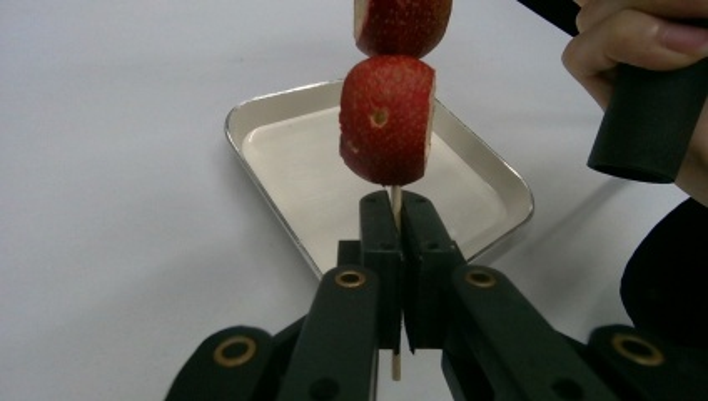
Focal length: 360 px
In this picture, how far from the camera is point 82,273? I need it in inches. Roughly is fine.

6

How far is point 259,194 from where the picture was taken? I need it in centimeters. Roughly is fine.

20

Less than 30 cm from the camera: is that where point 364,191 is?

yes

